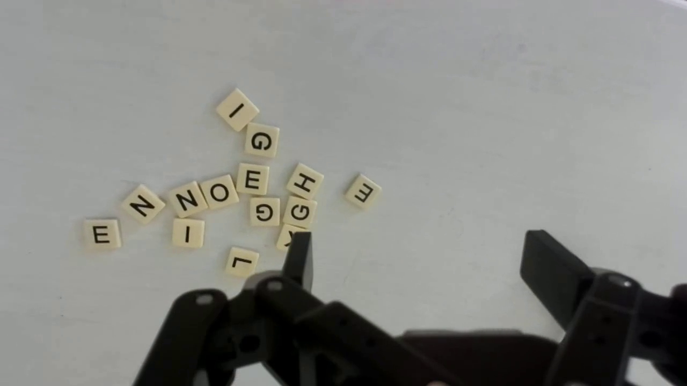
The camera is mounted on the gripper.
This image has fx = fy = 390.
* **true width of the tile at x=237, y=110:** 2 cm.
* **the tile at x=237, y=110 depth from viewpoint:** 23 cm.
